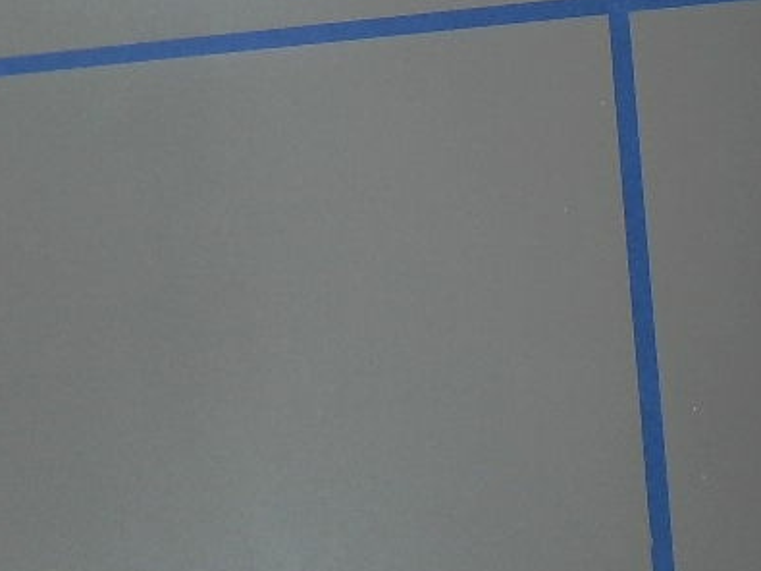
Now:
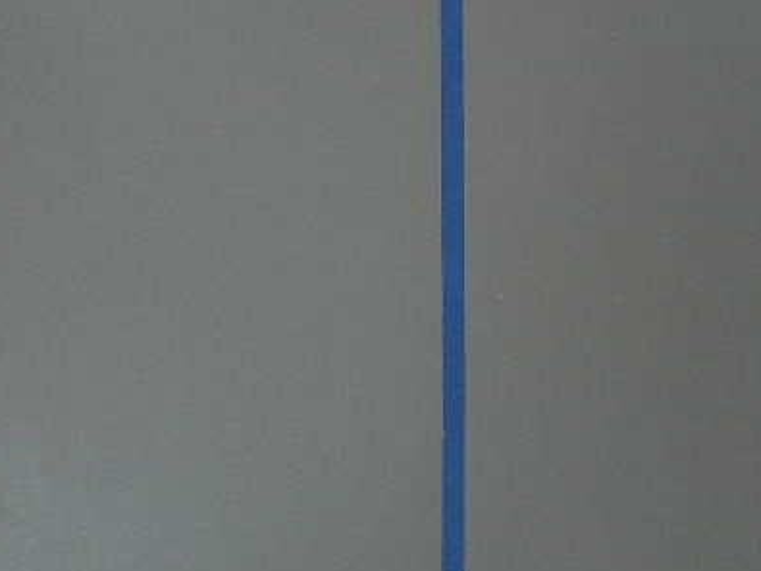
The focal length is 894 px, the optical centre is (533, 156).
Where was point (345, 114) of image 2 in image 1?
[541, 245]
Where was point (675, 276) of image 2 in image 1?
out of view
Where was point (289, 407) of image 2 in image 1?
[509, 516]
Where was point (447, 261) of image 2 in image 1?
[643, 376]
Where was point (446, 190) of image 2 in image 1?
[636, 309]
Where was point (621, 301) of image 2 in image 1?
out of view
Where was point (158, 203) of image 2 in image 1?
[387, 333]
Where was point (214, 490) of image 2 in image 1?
out of view
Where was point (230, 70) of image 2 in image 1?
[439, 213]
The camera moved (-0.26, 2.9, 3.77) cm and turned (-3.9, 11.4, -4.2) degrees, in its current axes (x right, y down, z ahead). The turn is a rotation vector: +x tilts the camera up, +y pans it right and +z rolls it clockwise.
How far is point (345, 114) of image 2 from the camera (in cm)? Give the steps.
Same point in image 1: (541, 245)
Lens distortion: small
With the camera's turn undone = (541, 245) rotated by (3.9, -11.4, 4.2) degrees = (357, 179)
Disparity in y = 179 − 114 = 65 px
Pixels from centre = 179 − 156 = 23 px
Depth = (focal length × move down − pixels from centre × move ahead) / disparity = (894 × 2.9 − 23 × 3.77) / 65 = (2592.6 − 86.71) / 65 = 2505.89 / 65 = 38.6 cm
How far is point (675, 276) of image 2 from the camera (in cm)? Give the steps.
Same point in image 1: out of view, so can't triangulate
Depth by eye ≈ 40.3 cm
